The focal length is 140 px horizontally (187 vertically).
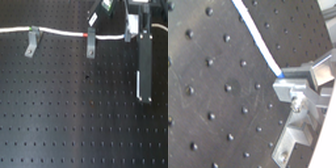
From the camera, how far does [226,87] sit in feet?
0.413

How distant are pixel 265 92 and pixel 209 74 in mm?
66

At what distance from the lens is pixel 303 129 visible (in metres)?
0.151

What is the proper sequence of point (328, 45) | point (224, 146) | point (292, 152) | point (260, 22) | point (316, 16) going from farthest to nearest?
point (328, 45) > point (316, 16) > point (292, 152) > point (260, 22) > point (224, 146)

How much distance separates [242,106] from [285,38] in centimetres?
9.3

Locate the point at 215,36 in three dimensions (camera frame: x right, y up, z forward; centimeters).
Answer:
(-3.1, 3.2, 11.8)

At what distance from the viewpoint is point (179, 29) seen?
0.098 m

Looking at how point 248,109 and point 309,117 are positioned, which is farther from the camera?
point 309,117

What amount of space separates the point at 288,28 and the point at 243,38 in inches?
3.04

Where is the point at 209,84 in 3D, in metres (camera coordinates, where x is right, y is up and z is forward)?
(-0.035, -0.001, 0.114)

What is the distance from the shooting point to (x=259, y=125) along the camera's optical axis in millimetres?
146

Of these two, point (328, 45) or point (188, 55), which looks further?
point (328, 45)

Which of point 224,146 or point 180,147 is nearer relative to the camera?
point 180,147

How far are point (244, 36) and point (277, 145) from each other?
0.343ft

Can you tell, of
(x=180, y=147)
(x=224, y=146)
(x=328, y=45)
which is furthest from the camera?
(x=328, y=45)

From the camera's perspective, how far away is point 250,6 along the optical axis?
14.1 centimetres

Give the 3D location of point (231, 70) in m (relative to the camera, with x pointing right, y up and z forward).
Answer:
(-0.018, 0.009, 0.127)

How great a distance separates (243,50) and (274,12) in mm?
67

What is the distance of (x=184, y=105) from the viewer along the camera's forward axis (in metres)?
0.101

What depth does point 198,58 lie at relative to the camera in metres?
0.109

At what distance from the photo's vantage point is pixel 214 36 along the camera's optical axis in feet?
0.385

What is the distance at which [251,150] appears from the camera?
14.0 centimetres

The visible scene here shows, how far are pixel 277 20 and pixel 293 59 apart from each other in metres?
0.047
